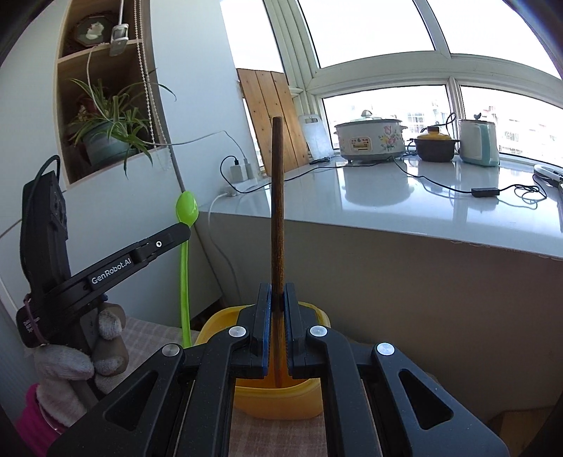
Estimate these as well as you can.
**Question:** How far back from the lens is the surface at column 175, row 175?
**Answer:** approximately 532 mm

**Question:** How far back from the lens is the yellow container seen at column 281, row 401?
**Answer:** approximately 148 mm

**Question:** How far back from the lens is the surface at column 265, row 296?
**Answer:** approximately 102 mm

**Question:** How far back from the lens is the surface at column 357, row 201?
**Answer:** approximately 354 mm

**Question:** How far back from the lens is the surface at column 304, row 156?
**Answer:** approximately 878 mm

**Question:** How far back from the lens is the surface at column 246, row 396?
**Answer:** approximately 144 mm

